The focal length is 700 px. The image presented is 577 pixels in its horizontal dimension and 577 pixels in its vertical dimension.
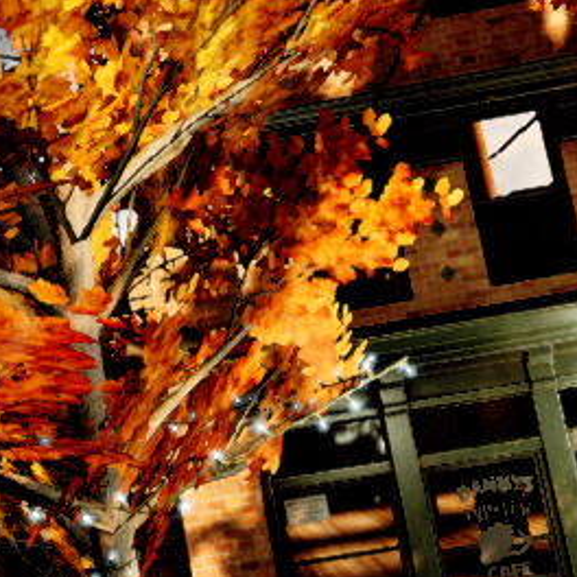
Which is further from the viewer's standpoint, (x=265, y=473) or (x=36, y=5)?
(x=265, y=473)

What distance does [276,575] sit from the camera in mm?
6941

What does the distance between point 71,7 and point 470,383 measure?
640 centimetres

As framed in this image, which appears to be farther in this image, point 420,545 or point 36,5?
point 420,545

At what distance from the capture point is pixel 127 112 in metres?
4.38

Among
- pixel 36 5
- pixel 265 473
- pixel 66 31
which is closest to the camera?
pixel 36 5

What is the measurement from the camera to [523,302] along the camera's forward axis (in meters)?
7.59

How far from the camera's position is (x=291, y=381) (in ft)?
13.7

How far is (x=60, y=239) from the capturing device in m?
3.28

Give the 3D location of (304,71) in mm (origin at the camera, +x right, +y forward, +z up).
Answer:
(88, 8040, 2348)

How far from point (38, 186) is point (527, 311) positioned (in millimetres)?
6194

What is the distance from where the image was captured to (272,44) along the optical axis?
12.5 feet

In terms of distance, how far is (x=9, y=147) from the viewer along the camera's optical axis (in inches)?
82.0

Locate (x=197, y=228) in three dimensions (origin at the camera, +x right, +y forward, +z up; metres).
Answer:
(-0.82, 5.96, 0.50)

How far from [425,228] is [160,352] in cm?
544

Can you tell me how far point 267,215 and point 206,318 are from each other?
3.44 metres

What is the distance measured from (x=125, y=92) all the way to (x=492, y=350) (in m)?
4.78

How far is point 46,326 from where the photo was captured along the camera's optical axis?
136 centimetres

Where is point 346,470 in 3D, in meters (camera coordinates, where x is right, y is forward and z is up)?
(0.53, 7.26, -1.89)

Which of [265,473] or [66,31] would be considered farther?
[265,473]

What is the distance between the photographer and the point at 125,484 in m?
3.26

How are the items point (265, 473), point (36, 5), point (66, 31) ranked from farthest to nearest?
point (265, 473) → point (66, 31) → point (36, 5)

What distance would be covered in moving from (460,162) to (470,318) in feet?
5.77
